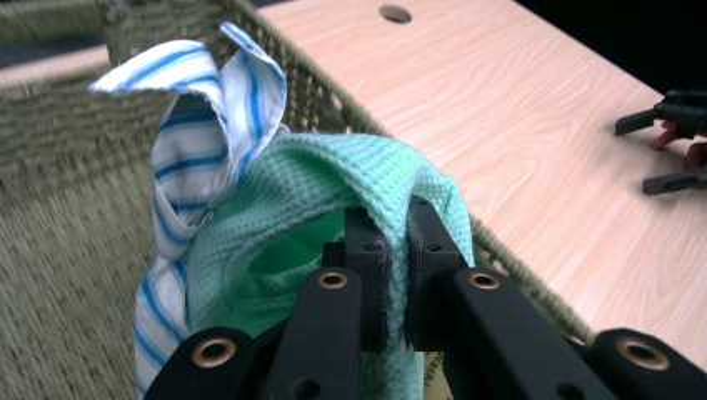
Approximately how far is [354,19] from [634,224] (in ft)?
1.359

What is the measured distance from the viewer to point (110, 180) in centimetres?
27.7

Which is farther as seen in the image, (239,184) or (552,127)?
(552,127)

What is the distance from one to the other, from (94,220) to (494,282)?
0.283 metres

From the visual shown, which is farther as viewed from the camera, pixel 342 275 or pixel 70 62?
pixel 70 62

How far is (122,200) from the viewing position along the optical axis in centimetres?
27.0

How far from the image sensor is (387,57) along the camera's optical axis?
452 mm

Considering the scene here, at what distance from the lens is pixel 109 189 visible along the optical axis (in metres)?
0.273

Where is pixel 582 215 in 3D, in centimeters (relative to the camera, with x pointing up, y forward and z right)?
(-1.6, 36.6, 23.3)

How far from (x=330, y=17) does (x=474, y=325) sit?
49.6 centimetres

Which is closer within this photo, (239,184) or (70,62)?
(239,184)

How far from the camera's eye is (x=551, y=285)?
12.26 inches

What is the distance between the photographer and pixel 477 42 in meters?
0.522

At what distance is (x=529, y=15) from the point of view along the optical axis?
0.604 m

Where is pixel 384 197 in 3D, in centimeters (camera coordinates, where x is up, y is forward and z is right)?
(0.1, 9.0, 0.8)

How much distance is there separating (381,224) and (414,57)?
0.427 meters

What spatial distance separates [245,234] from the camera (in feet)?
0.347
